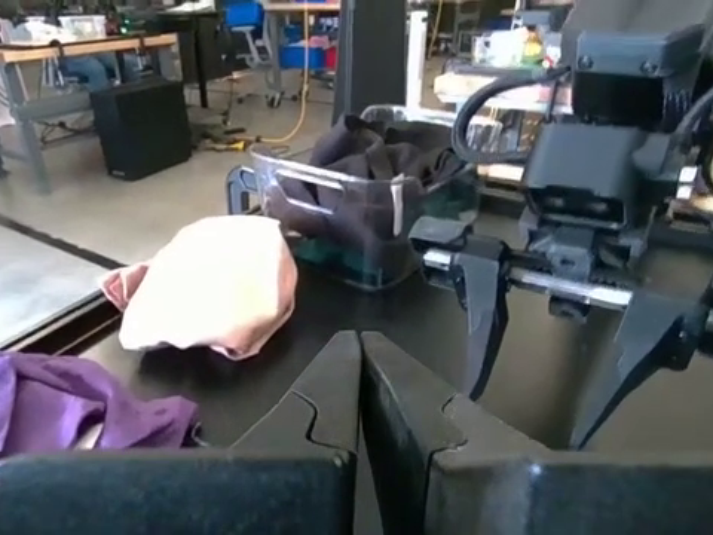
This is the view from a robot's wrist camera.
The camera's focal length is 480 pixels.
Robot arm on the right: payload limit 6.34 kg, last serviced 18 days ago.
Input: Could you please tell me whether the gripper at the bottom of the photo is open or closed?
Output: The gripper is closed.
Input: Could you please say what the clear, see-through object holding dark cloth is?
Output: A clear plastic bin
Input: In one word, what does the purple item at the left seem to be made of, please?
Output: Fabric
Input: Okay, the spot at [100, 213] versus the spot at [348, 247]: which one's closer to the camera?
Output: The spot at [348, 247]
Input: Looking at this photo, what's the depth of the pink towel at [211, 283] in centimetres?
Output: 35.0 cm
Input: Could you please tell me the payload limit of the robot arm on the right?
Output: 6.34 kg
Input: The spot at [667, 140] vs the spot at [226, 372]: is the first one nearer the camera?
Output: Yes
